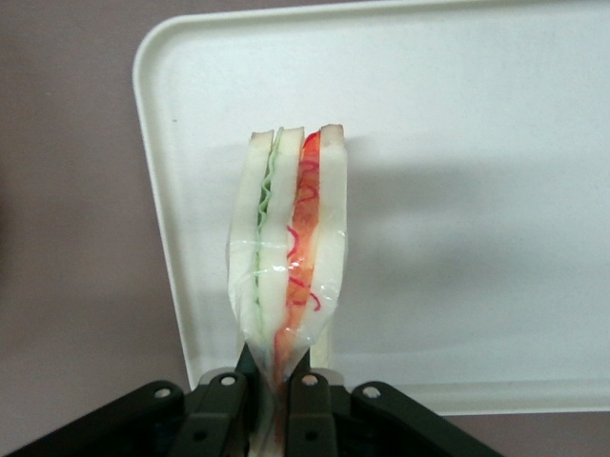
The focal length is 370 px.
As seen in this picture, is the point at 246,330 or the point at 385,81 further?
the point at 385,81

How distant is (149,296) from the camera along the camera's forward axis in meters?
0.259

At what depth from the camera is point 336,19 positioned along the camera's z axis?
20.2 centimetres

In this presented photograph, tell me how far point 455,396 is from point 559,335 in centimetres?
8.4

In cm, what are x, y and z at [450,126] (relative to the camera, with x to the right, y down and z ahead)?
(8.4, -6.3, 21.7)

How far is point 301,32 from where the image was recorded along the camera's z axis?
0.204 m

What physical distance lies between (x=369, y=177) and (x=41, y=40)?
0.206 metres

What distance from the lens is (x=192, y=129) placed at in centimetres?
22.2

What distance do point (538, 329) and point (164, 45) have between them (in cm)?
30.1

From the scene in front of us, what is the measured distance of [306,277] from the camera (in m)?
0.139

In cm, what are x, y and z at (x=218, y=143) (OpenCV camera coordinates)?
(-5.4, -5.5, 22.4)

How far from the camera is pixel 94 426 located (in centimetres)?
9.5

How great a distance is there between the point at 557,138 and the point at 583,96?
0.025 m

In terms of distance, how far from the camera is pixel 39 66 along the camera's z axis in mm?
216

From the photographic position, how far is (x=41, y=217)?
24.4 cm

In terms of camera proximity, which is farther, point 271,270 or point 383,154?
point 383,154

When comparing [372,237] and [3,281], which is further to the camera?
[3,281]

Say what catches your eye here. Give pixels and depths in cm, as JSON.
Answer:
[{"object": "tray", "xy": [477, 143], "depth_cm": 21.9}, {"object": "wrapped wedge", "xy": [291, 257], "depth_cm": 14.3}]
